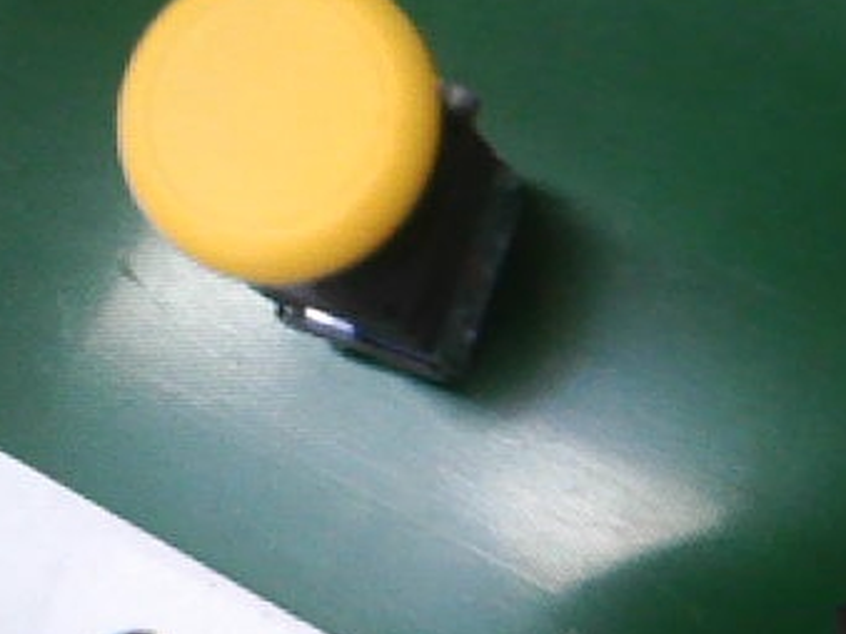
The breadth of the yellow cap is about 0.034 meters.
